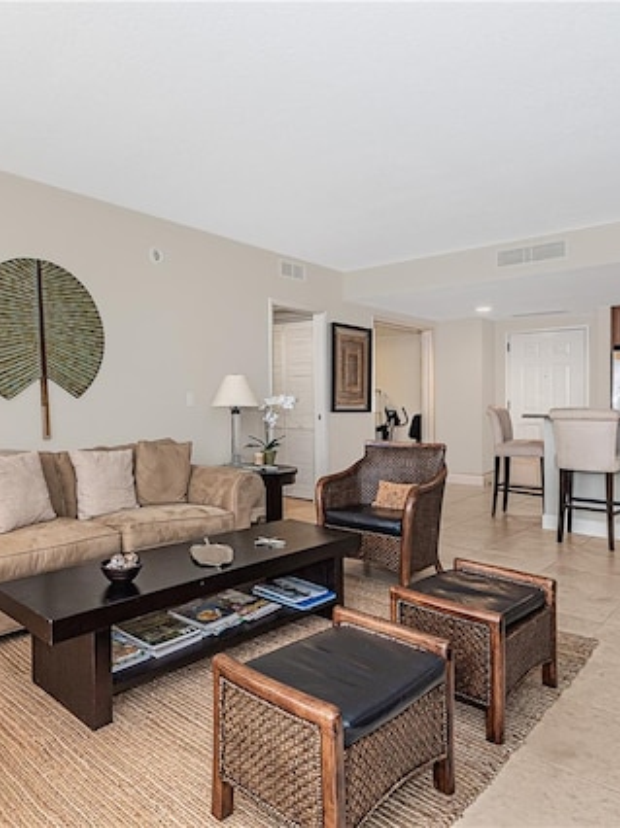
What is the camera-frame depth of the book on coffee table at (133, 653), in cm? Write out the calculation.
Edge pixels: (114, 629), (114, 672)
Real span across the view ≈ 17.2 cm
Span in pixels = 672 - 629 = 43 px
Focal length ≈ 600 px
Depth = focal length × real span / span in pixels = 600 × 17.2 / 43 = 240.0 cm
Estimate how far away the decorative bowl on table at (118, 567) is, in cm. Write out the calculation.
Edge pixels: (100, 567), (142, 567)
Real span across the view ≈ 16.4 cm
Span in pixels = 142 - 100 = 42 px
Depth = focal length × real span / span in pixels = 600 × 16.4 / 42 = 234.3 cm
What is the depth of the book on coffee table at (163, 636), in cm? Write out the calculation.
Edge pixels: (114, 631), (202, 637)
Real span across the view ≈ 38.4 cm
Span in pixels = √((202 - 114)² + (637 - 631)²) = 88 px
Depth = focal length × real span / span in pixels = 600 × 38.4 / 88 = 261.8 cm
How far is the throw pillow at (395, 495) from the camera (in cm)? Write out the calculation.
Edge pixels: (371, 506), (413, 485)
Real span across the view ≈ 31.0 cm
Span in pixels = √((413 - 371)² + (506 - 485)²) = 47 px
Depth = focal length × real span / span in pixels = 600 × 31.0 / 47 = 395.7 cm
